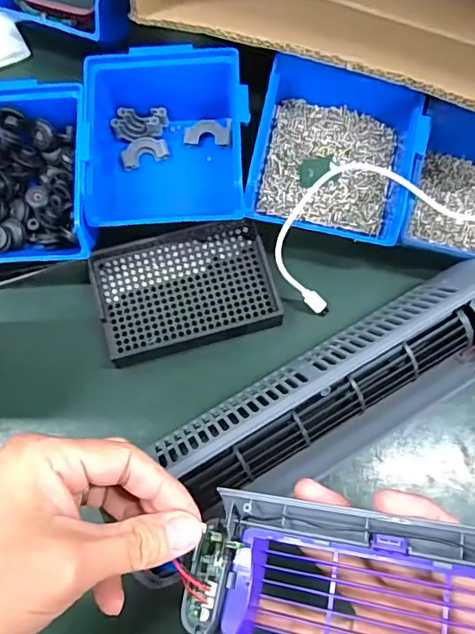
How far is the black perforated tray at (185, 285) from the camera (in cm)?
39.5
